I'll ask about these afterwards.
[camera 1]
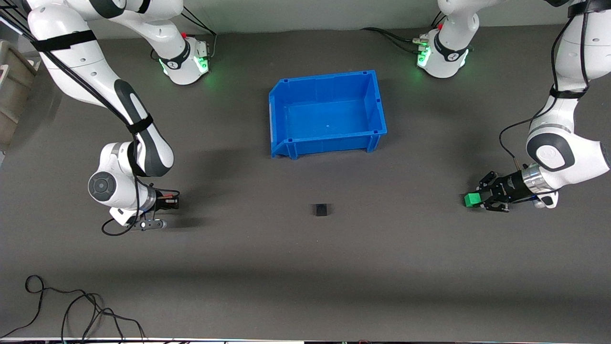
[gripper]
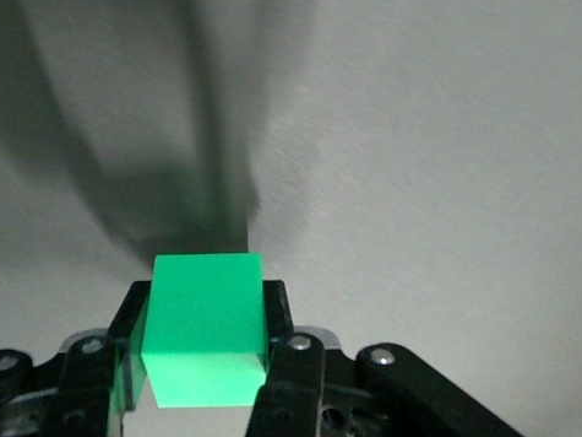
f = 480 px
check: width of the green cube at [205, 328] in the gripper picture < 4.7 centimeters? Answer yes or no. Yes.
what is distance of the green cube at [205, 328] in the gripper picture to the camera 13.2 centimeters.
